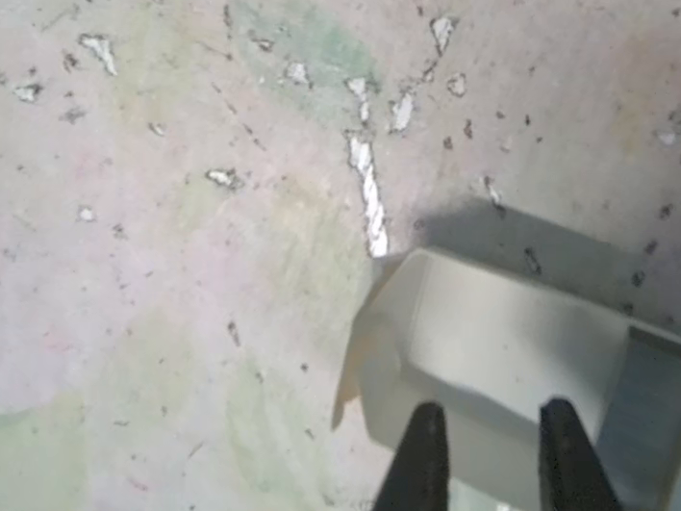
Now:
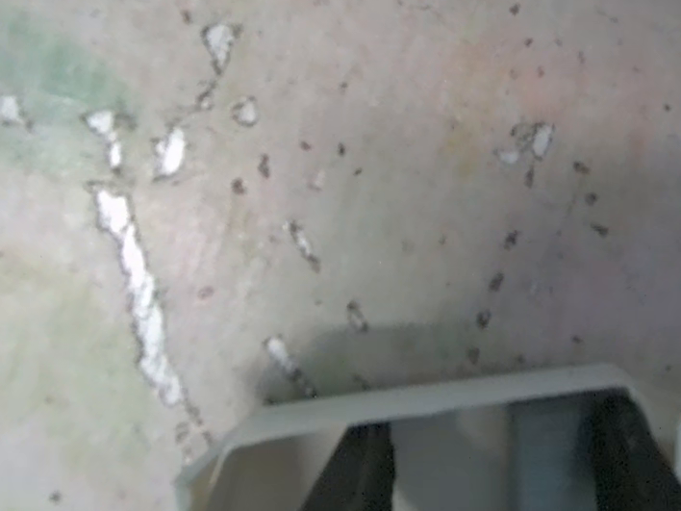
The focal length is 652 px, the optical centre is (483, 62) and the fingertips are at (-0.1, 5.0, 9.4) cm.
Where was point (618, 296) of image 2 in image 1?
out of view
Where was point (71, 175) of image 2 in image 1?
[334, 124]
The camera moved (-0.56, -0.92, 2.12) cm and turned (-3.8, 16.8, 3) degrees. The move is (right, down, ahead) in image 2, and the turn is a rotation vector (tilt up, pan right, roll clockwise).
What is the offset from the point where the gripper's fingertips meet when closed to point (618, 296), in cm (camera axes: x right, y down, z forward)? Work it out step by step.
In image 1: out of view, so can't triangulate
Depth ≈ 9.9 cm
Right of the camera ≈ 2.1 cm
Down from the camera ≈ 3.3 cm
Offset = (right, down, depth) - fingertips = (2.1, 3.3, 9.9) - (-0.1, 5.0, 9.4) = (2.2, -1.7, 0.5) cm
Would the fingertips close on that exact spot? maybe
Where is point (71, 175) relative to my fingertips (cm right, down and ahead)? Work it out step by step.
In image 1: (334, 124)
Lens distortion: small
With the camera's turn undone = (334, 124) rotated by (3.8, -16.8, -3) degrees = (116, 99)
Parallax in y = 99 - 175 = -76 px
Pixels from centre = 99 - 62 = 37 px
Depth = (focal length * move down - pixels from centre * move ahead) / parallax = (652 * (-0.92) - 37 * 2.12) / (-76) = (-599.84 - 78.44) / (-76) = -678.28 / (-76) = 8.9 cm
Right of the camera ≈ -5.7 cm
Down from the camera ≈ 1.4 cm
Offset = (right, down, depth) - fingertips = (-5.7, 1.4, 8.9) - (-0.1, 5.0, 9.4) = (-5.6, -3.6, -0.5) cm
Would the fingertips close on that exact spot? no
